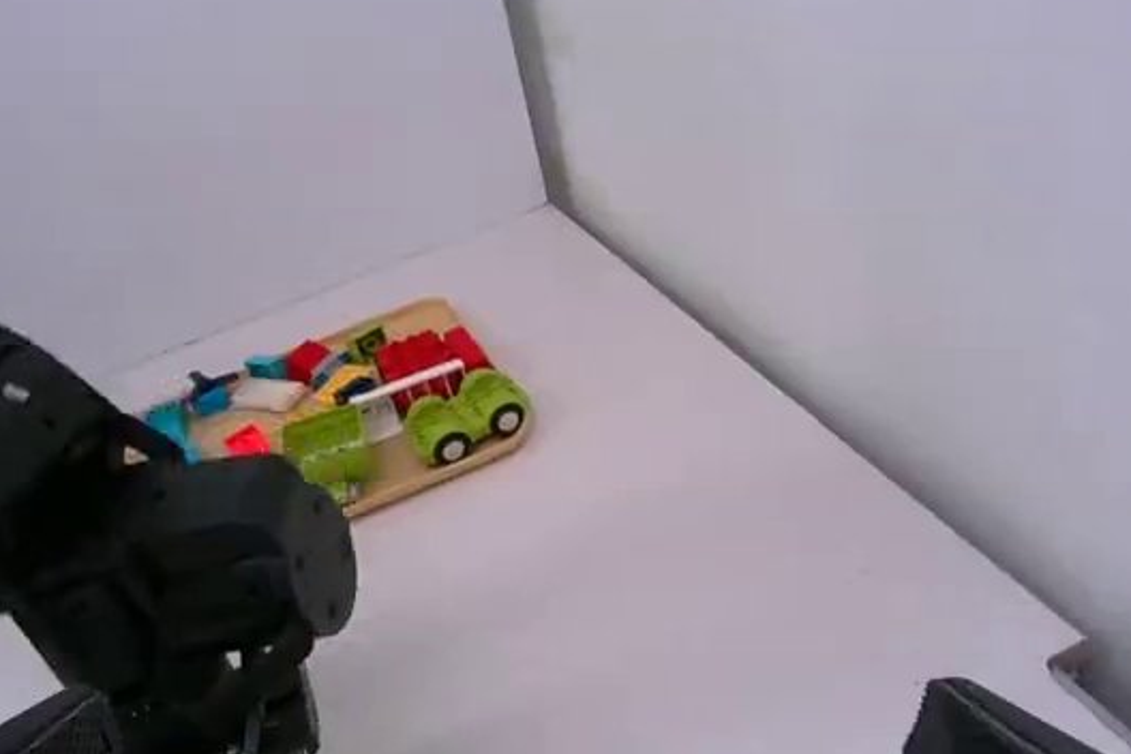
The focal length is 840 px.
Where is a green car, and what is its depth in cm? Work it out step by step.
Location: (489, 408)
Opposite edges: (413, 442), (521, 389)
Size in the image = √((521 - 413)² + (442 - 389)²) = 120 px
True size ≈ 9.2 cm
Distance from the camera = focal length · true size / size in the image = 840 · 9.2 / 120 = 64.4 cm
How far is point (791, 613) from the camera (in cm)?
48.1
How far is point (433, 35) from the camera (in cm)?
84.5
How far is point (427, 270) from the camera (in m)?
0.925
